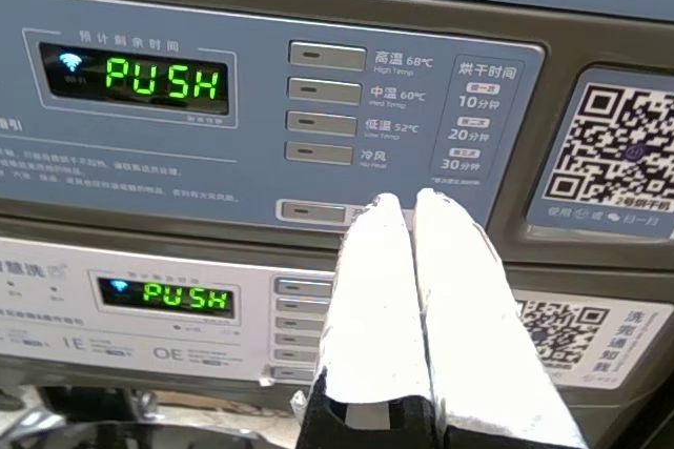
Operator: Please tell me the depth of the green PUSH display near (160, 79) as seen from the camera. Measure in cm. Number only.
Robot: 26.0
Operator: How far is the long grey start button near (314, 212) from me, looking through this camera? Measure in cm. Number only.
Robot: 30.7
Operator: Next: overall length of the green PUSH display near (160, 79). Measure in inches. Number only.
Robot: 2.8
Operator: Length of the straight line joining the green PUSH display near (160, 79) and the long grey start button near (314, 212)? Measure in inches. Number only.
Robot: 3.5
